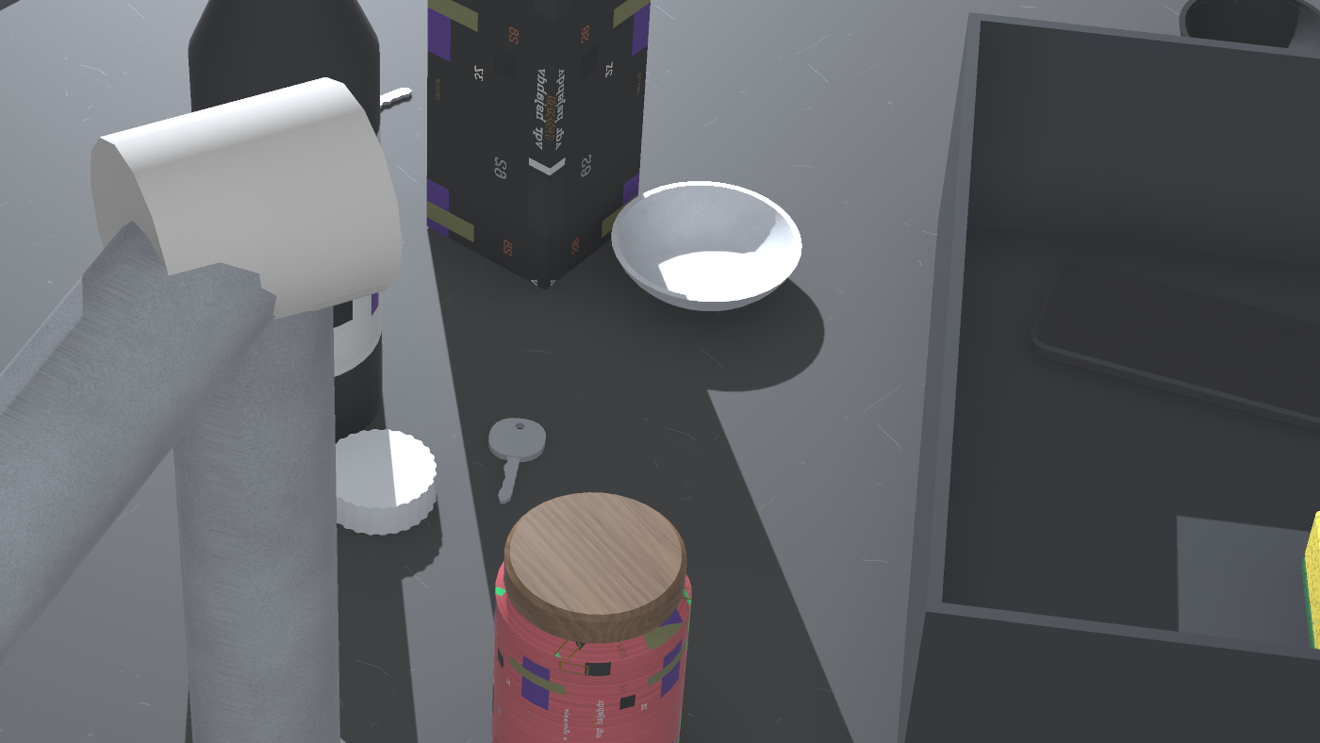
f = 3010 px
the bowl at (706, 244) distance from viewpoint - 141 cm
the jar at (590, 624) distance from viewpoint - 108 cm
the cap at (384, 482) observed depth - 126 cm
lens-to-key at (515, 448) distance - 130 cm
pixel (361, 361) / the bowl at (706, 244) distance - 20 cm
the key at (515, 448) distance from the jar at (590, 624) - 24 cm
